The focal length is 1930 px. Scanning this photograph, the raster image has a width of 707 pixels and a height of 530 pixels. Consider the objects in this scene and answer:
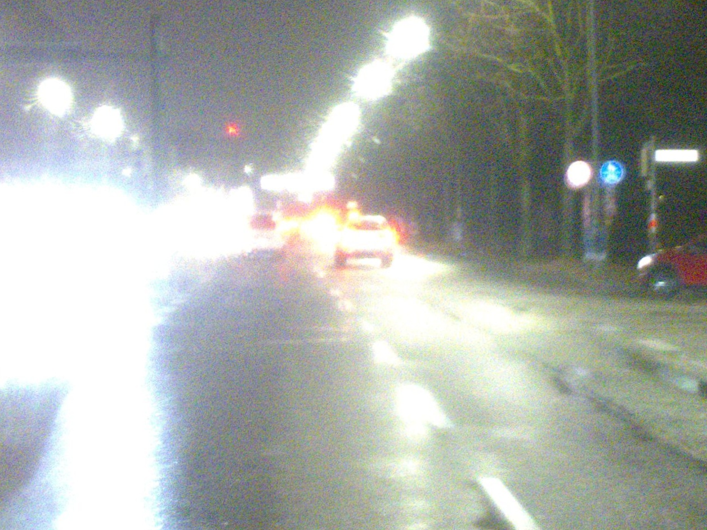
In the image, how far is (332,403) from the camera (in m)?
16.4

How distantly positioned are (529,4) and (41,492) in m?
48.5

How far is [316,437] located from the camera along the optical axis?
1390 centimetres

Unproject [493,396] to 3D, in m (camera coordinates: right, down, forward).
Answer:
(1.21, 1.14, 16.74)

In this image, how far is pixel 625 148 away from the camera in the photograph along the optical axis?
5282cm

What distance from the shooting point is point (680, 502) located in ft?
35.5

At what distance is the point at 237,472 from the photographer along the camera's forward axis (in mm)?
11752

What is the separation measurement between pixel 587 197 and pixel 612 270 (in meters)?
3.05

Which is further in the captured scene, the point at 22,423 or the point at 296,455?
the point at 22,423

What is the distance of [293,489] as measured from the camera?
11204 mm

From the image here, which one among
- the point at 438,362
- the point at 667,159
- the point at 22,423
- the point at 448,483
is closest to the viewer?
the point at 448,483

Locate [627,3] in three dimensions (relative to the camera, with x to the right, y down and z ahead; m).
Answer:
(8.25, -7.83, 58.23)

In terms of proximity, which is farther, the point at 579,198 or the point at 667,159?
the point at 579,198

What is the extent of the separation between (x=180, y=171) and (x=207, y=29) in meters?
3.15

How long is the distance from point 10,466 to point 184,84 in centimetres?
3038

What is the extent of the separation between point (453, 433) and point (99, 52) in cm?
3280

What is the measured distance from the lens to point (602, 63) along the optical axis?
57.6 m

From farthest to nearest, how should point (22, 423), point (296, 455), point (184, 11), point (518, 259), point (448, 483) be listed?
point (518, 259), point (184, 11), point (22, 423), point (296, 455), point (448, 483)

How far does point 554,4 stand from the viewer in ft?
189

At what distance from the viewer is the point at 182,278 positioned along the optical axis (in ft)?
138

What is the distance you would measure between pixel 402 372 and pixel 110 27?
24.1m

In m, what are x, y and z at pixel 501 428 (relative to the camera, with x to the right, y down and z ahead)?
(1.11, 1.21, 14.44)

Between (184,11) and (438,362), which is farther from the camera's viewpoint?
(184,11)
